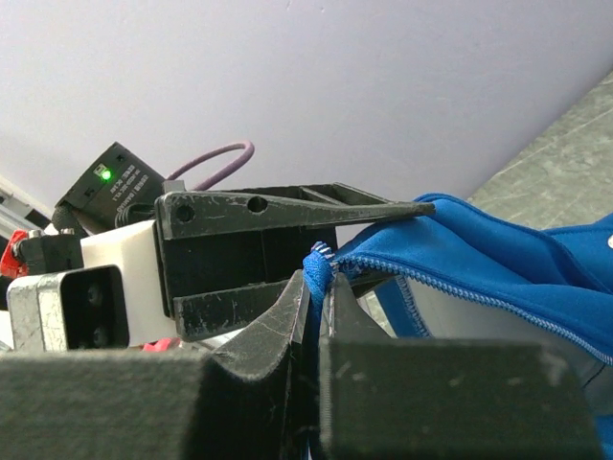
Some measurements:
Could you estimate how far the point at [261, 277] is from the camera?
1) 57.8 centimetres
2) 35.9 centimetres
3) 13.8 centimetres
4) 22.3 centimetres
4)
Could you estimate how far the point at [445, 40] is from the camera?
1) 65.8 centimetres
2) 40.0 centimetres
1)
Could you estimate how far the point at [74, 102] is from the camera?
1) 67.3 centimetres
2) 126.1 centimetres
1)
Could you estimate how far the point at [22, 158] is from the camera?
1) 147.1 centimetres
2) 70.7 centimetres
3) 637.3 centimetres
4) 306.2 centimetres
2)
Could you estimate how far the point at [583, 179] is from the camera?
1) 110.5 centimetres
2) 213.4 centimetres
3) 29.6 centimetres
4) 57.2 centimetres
4)
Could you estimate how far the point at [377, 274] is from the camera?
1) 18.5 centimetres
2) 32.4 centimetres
1)
